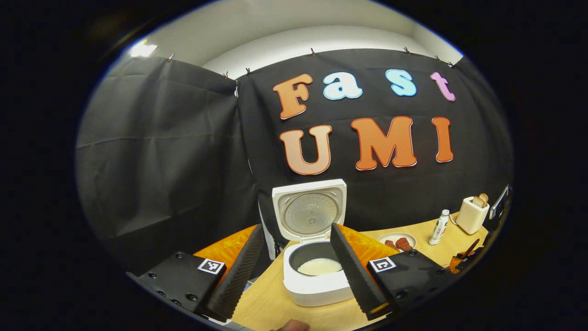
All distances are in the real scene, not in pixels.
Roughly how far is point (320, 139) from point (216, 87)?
891 mm

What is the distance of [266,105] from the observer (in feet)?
3.160

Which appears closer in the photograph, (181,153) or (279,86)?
(181,153)

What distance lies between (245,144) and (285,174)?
407mm

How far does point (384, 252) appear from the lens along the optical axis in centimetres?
7.6

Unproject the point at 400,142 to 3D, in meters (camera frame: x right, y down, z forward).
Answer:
(0.586, -0.154, 0.649)

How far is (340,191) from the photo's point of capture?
44.1 cm

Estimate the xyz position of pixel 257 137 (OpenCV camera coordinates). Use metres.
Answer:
(-0.270, -0.242, 1.030)

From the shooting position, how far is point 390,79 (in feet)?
2.002

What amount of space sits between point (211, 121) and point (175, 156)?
377 millimetres

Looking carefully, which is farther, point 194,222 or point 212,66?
point 212,66

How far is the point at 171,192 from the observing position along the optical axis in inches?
18.72

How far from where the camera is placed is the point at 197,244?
1.740 feet

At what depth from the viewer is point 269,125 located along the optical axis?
986 millimetres

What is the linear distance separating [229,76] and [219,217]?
4.526 ft

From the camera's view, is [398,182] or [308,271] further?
[398,182]

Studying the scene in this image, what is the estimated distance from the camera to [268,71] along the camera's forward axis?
0.930 metres

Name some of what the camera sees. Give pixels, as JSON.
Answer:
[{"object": "white rice cooker", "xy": [317, 287]}]
